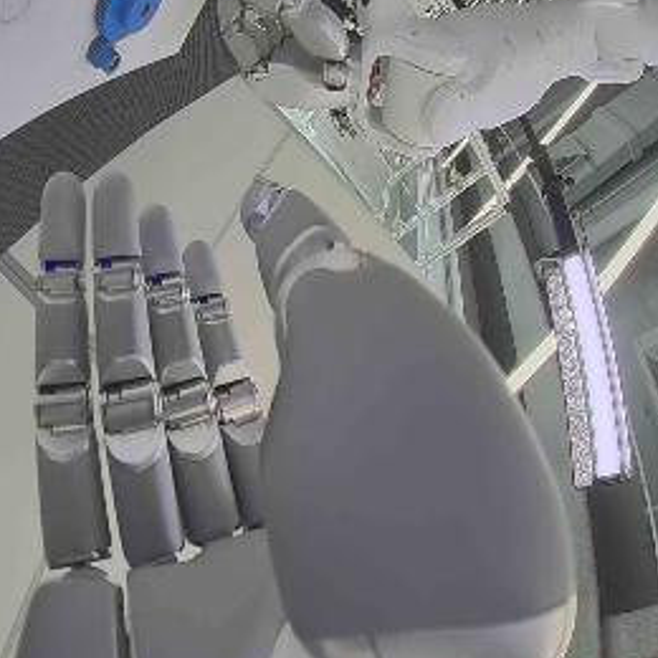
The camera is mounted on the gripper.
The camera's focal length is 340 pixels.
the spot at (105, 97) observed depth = 26.6 centimeters
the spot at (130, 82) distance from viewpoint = 29.4 centimeters
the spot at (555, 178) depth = 66.1 centimeters
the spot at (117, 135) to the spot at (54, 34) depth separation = 22.3 centimeters
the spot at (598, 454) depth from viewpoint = 49.7 centimeters
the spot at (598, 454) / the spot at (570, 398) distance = 10.1 centimeters
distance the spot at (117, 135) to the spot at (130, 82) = 9.1 centimeters
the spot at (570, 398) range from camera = 56.1 centimeters
